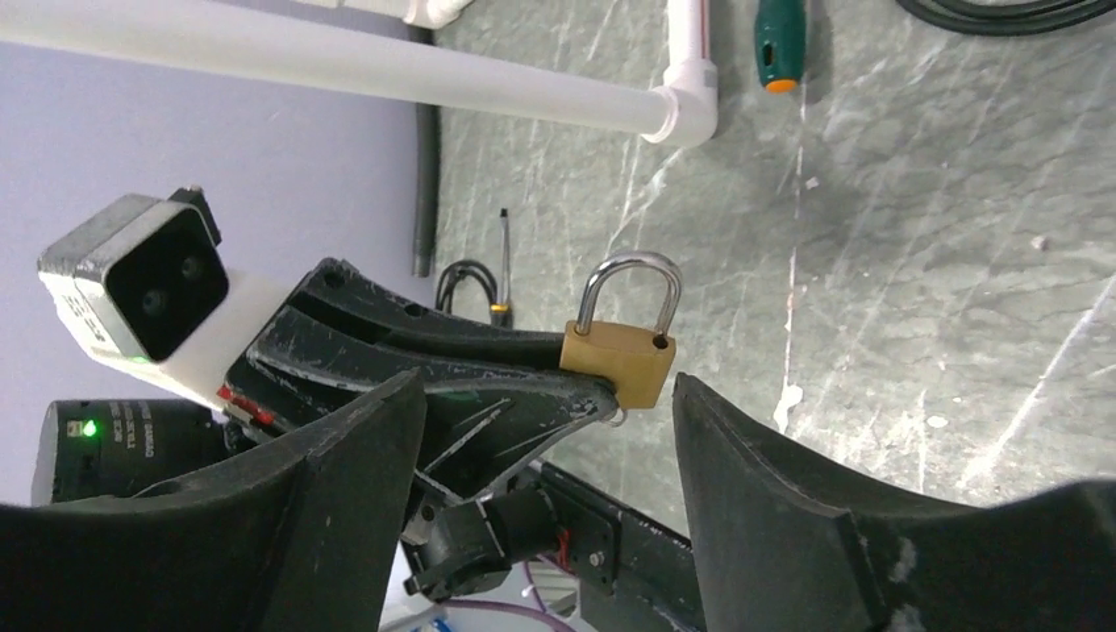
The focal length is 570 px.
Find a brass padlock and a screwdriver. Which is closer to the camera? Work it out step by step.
Brass padlock: at (617, 352), depth ≈ 18.6 cm
Screwdriver: at (773, 29), depth ≈ 30.7 cm
Depths: 18.6 < 30.7
Closer: brass padlock
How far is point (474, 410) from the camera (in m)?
0.202
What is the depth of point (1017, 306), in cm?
25.3
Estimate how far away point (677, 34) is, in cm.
35.5
